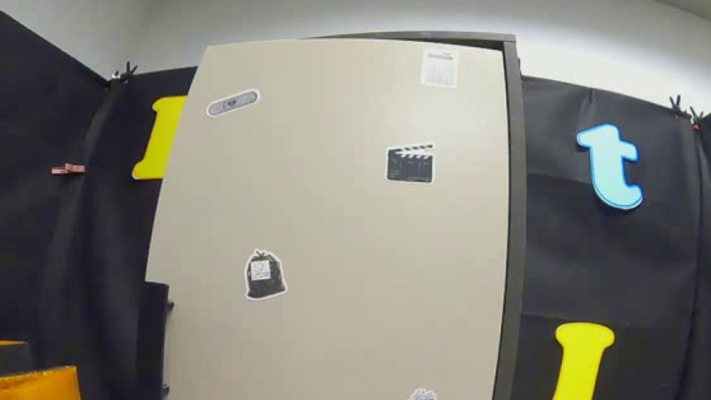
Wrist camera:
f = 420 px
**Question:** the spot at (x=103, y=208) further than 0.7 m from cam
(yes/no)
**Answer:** yes

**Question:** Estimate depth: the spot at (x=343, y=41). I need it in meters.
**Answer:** 0.465 m

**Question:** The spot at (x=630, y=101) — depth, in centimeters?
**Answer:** 92.9 cm

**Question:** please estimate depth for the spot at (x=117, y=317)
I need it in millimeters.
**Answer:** 873 mm

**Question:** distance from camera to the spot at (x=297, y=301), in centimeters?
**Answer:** 35.9 cm

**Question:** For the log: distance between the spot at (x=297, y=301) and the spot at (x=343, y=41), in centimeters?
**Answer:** 34.4 cm

